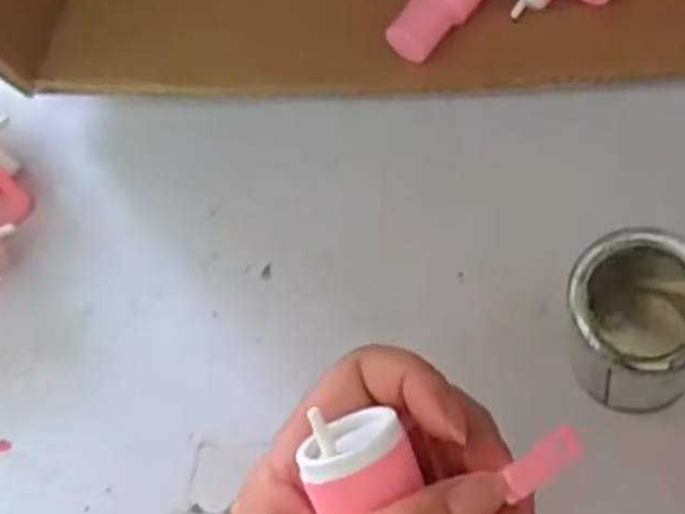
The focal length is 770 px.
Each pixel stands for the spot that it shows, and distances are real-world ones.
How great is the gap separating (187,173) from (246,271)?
5.8 cm

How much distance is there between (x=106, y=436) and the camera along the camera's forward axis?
1.146 ft

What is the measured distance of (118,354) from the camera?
14.30 inches

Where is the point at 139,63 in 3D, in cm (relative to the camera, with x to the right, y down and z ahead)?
(-9.4, -9.6, 40.5)

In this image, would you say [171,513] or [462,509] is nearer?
[462,509]

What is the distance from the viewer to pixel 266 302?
0.35 meters

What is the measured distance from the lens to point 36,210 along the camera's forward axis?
0.40 meters

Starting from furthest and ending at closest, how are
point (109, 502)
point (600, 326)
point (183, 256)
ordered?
point (183, 256)
point (109, 502)
point (600, 326)

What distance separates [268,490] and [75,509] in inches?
5.25

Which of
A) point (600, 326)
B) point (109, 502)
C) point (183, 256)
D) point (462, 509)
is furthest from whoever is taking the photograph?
point (183, 256)

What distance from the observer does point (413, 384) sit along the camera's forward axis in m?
0.23

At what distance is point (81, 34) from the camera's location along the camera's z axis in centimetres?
41.5

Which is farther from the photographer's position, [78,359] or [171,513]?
[78,359]

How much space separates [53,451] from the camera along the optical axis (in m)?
0.35

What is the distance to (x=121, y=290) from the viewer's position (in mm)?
376

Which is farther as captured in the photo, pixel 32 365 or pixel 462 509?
pixel 32 365

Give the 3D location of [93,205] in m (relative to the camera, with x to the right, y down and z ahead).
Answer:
(-0.109, -0.026, 0.395)

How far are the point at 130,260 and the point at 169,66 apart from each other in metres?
0.10

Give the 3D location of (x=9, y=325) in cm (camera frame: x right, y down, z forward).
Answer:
(-13.6, 2.7, 37.9)

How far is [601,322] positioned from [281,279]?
141mm

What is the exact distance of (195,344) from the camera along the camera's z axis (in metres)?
0.35

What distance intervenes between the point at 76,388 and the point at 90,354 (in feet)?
0.05

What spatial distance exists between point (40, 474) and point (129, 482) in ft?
0.12
